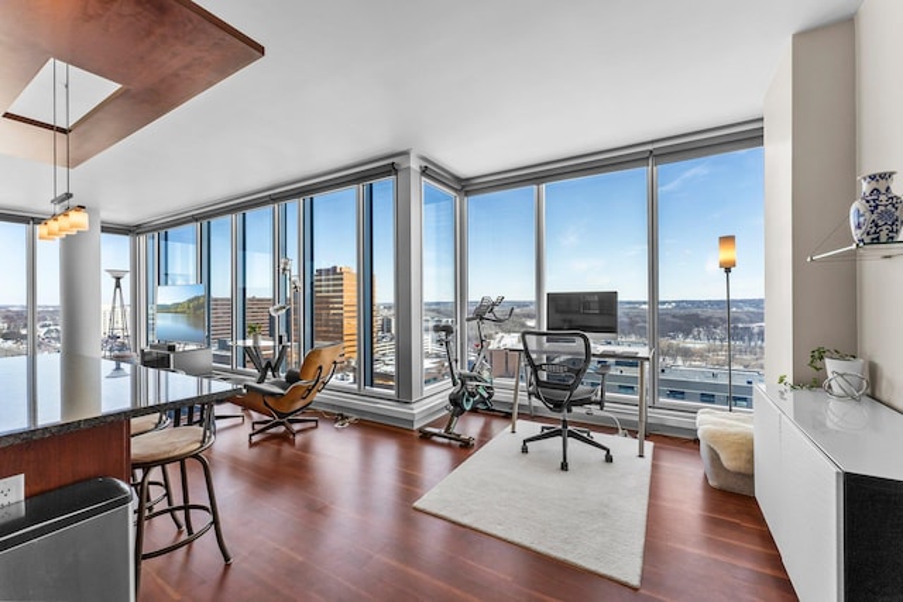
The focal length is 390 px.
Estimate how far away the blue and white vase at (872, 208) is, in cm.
154.7
